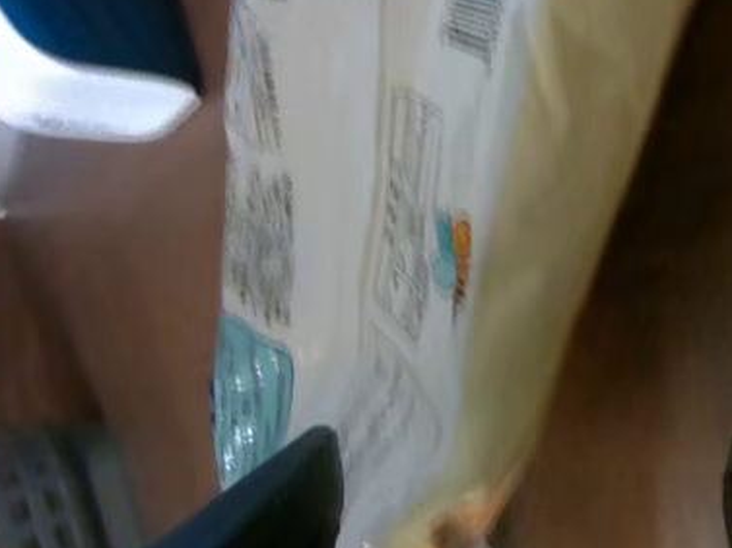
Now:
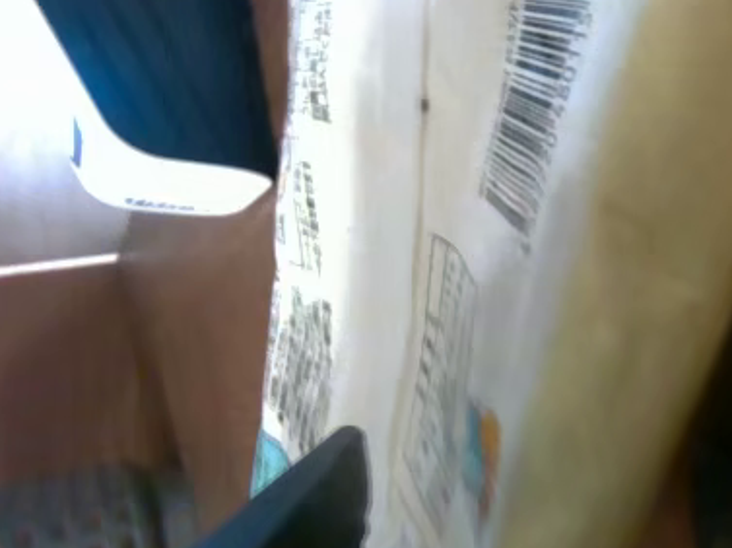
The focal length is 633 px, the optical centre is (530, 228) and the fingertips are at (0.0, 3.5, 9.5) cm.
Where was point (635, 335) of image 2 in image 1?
[581, 119]
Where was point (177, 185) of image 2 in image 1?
[92, 100]
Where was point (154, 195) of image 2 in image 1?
[65, 112]
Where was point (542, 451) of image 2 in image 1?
[509, 229]
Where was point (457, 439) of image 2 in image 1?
[428, 255]
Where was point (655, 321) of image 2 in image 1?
[596, 108]
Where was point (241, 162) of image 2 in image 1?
[165, 68]
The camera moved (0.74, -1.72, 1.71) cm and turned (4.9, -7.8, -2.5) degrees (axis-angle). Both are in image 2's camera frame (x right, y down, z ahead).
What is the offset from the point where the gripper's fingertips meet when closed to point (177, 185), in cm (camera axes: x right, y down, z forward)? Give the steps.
Match in image 1: (92, 100)
Lens distortion: small
Without the rotation = (92, 100) rotated by (-4.9, 7.8, 2.5) degrees = (218, 148)
Parallax in x = 218 - 177 = 41 px
Pixels from centre = 218 - 530 = -312 px
Depth = (focal length × move right - pixels from centre × move ahead) / parallax = (633 × 0.74 - (-312) × 1.71) / 41 = (468.42 - (-533.52)) / 41 = 1001.94 / 41 = 24.4 cm
Right of the camera = (x - centre x) × depth / focal length = (177 - 530) × 24.4 / 633 = -13.6 cm
Down from the camera = (y - centre y) × depth / focal length = (185 - 228) × 24.4 / 633 = -1.7 cm
Offset = (right, down, depth) - fingertips = (-13.6, -1.7, 24.4) - (0.0, 3.5, 9.5) = (-13.6, -5.2, 14.9) cm
Would the fingertips close on that exact spot? no
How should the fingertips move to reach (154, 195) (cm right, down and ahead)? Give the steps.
Match in image 1: (65, 112)
Lens distortion: small
Without the rotation = (65, 112) rotated by (-4.9, 7.8, 2.5) degrees = (195, 158)
Parallax in x = 195 - 154 = 41 px
Pixels from centre = 195 - 530 = -335 px
Depth = (focal length × move right - pixels from centre × move ahead) / parallax = (633 × 0.74 - (-335) × 1.71) / 41 = (468.42 - (-572.85)) / 41 = 1041.27 / 41 = 25.4 cm
Right of the camera = (x - centre x) × depth / focal length = (154 - 530) × 25.4 / 633 = -15.1 cm
Down from the camera = (y - centre y) × depth / focal length = (195 - 228) × 25.4 / 633 = -1.3 cm
Offset = (right, down, depth) - fingertips = (-15.1, -1.3, 25.4) - (0.0, 3.5, 9.5) = (-15.1, -4.8, 15.9) cm
Would the fingertips close on that exact spot? no
